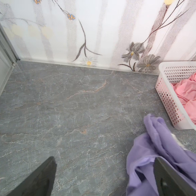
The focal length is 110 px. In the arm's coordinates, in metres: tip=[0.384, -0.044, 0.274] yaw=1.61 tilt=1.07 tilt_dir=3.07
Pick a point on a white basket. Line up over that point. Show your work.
White basket: at (165, 97)
Going straight down, the gripper lands at: (84, 174)
Gap right in the image ≈ 0.294 m
Gap up in the image ≈ 0.244 m
Image right, in the arm's axes = (cos(yaw), sin(yaw)) = (cos(1.61), sin(1.61)) = (-0.039, 0.999)
Image up, in the arm's axes = (-sin(yaw), cos(yaw)) = (-0.999, -0.039)
Move = gap right × image right + gap up × image up = 0.294 × (-0.039, 0.999) + 0.244 × (-0.999, -0.039) = (-0.255, 0.284) m
Target = tip + move = (0.384, -0.044) + (-0.255, 0.284) = (0.129, 0.240) m
Distance to move = √((-0.255)² + 0.284²) = 0.382 m
Lined up to begin with (within 0.02 m)? 0.382 ≥ 0.02, so no
